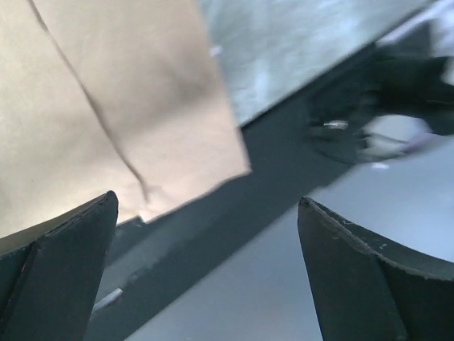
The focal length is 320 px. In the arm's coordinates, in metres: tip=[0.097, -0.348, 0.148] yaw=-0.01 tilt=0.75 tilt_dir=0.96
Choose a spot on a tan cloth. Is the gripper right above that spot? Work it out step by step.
Tan cloth: at (127, 28)
Where the gripper would land: (137, 144)
Offset right in the picture ≈ -0.003 m
Offset up in the picture ≈ 0.092 m
Picture right, in the arm's axes = (cos(yaw), sin(yaw)) = (cos(-0.01), sin(-0.01)) = (1.000, -0.010)
Picture up, in the arm's axes = (-sin(yaw), cos(yaw)) = (0.010, 1.000)
Move = offset right × picture right + offset up × picture up = -0.003 × (1.000, -0.010) + 0.092 × (0.010, 1.000) = (-0.002, 0.092) m
Goal = tip + move = (0.097, -0.348) + (-0.002, 0.092) = (0.095, -0.256) m
Distance to move = √((-0.002)² + 0.092²) = 0.092 m
Lined up (within 0.02 m)? 0.092 ≥ 0.02, so no
